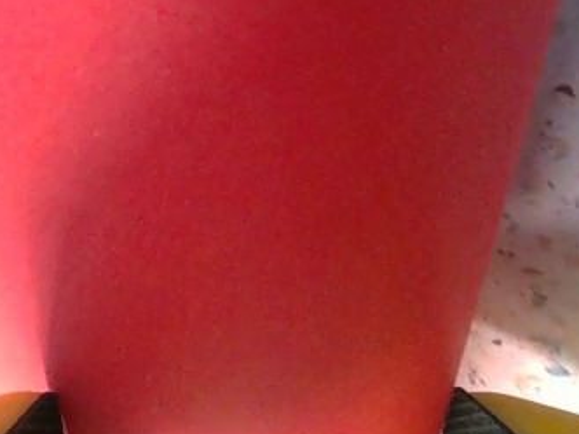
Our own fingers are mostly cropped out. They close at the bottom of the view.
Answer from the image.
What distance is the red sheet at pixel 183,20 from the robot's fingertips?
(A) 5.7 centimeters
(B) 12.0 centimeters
A
